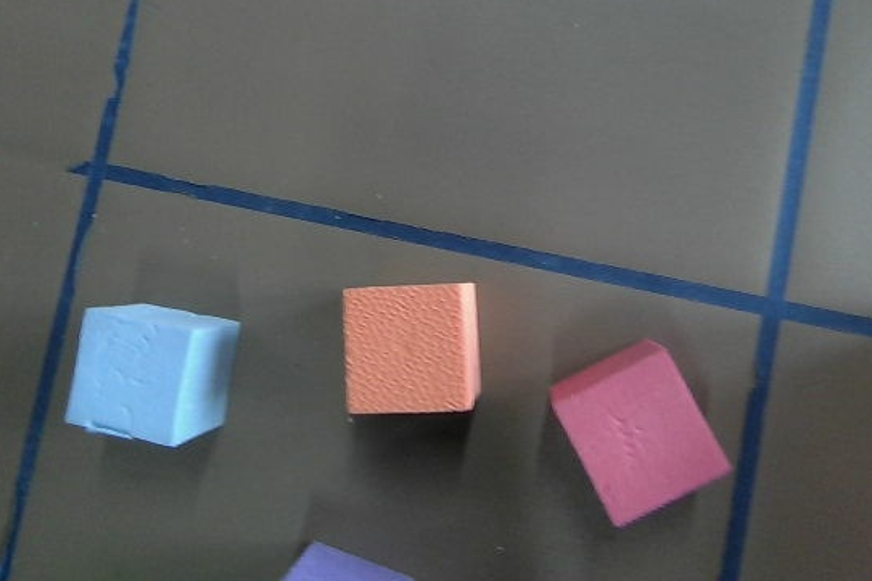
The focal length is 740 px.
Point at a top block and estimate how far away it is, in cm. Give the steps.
Location: (412, 333)
Edges: (409, 285), (414, 412)
Apparent size = sqrt((414 - 409)**2 + (412 - 285)**2) = 127 px
True size ~ 6.0 cm
Depth = focal length * true size / apparent size = 740 * 6.0 / 127 = 35.0 cm
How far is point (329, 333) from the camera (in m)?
0.426
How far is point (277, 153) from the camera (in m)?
0.440
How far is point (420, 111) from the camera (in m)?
0.432
